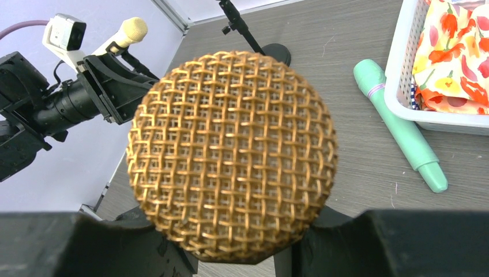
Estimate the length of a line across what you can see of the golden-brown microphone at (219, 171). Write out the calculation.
True size: about 5.4 cm
Opposite edges: (175, 242), (287, 67)
Size in the image = sqrt((287 - 175)^2 + (242 - 67)^2) = 208 px
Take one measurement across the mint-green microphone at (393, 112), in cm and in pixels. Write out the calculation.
True size: about 23.1 cm
Opposite edges: (359, 62), (445, 190)
Size in the image = sqrt((445 - 359)^2 + (190 - 62)^2) = 154 px
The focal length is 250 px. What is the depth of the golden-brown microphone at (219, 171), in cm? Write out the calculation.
Depth = focal length * true size / size in the image = 250 * 5.4 / 208 = 6.5 cm
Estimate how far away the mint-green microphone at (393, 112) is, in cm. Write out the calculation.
Depth = focal length * true size / size in the image = 250 * 23.1 / 154 = 37.5 cm
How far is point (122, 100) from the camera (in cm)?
35.5
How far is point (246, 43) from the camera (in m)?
0.682
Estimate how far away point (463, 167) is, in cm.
32.4
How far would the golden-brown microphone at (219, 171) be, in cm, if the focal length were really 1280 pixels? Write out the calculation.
Depth = focal length * true size / size in the image = 1280 * 5.4 / 208 = 33.2 cm
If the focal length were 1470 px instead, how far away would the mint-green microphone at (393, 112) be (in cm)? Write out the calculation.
Depth = focal length * true size / size in the image = 1470 * 23.1 / 154 = 220.5 cm
